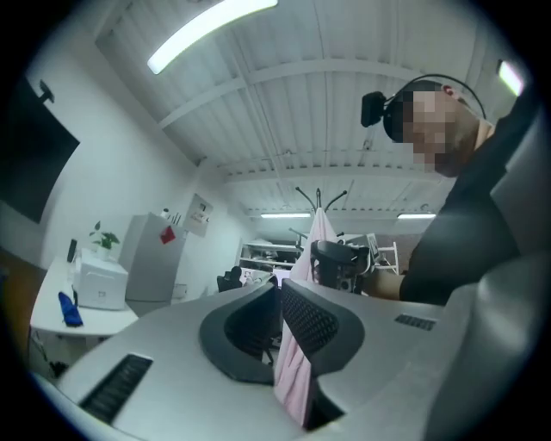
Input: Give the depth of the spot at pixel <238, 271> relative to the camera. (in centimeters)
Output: 210.8 centimeters
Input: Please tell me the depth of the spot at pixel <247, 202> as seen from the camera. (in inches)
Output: 134.2 inches
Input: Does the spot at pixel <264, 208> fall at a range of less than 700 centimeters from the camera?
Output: Yes
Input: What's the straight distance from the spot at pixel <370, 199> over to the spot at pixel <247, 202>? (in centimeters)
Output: 302.6 centimeters
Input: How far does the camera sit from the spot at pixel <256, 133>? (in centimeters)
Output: 158.1 centimeters
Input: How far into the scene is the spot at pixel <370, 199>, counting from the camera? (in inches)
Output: 98.9 inches
